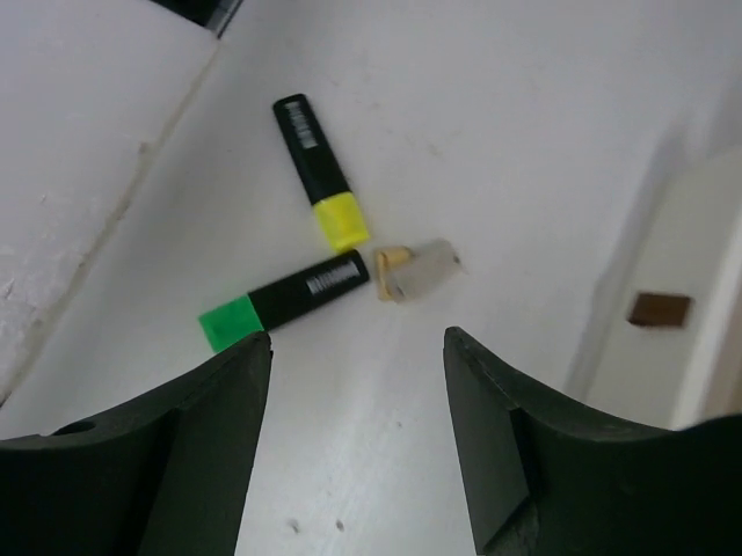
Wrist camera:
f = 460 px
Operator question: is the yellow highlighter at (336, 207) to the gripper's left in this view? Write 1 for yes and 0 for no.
1
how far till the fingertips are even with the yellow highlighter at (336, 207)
Approximately 5.3 in.
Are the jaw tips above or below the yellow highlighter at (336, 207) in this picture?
Below.
